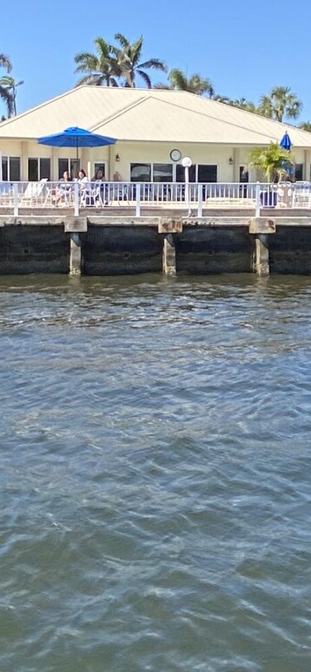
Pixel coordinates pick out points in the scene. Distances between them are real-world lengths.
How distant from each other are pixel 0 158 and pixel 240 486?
24607mm

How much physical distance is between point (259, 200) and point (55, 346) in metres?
11.9

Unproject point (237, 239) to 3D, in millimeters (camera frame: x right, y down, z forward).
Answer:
(2369, -2806, 24053)

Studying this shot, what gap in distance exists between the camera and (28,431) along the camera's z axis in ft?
29.4

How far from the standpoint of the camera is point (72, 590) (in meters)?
5.62

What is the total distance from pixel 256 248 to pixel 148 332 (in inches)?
364

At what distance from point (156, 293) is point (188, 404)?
10.6 m

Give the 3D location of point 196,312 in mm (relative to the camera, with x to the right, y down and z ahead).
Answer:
(873, -511, 17656)

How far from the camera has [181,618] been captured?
17.3 ft

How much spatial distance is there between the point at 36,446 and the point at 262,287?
14.0 meters

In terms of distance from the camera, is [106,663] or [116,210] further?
[116,210]

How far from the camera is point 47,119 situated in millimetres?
34361

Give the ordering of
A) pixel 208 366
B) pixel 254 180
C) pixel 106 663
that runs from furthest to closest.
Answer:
pixel 254 180, pixel 208 366, pixel 106 663

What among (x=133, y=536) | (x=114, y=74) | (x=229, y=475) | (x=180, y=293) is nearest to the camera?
(x=133, y=536)

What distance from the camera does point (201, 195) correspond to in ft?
78.6

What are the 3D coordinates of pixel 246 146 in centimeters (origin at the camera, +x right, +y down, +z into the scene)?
(383, -798, 3476)

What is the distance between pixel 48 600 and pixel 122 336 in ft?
31.0

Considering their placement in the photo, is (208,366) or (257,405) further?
(208,366)

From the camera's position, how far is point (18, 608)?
17.8ft

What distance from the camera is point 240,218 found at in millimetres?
24047

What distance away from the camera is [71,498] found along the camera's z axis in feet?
23.2

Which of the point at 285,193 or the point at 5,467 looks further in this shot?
the point at 285,193

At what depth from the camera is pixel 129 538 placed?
6.31 m
